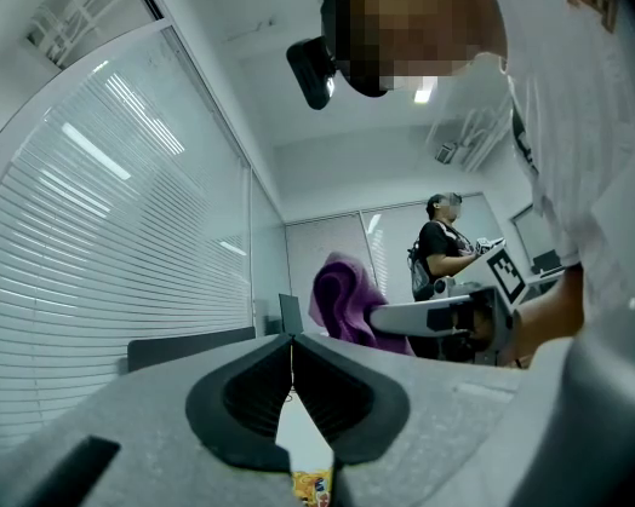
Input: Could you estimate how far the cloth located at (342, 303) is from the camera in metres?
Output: 0.14 m
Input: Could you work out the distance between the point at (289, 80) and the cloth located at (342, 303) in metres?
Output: 2.65 m
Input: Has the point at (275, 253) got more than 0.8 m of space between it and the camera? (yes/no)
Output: Yes
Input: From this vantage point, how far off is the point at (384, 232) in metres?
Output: 2.51 m
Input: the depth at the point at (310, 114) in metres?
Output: 2.24 m
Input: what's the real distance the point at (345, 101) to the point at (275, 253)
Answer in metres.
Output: 2.28 m
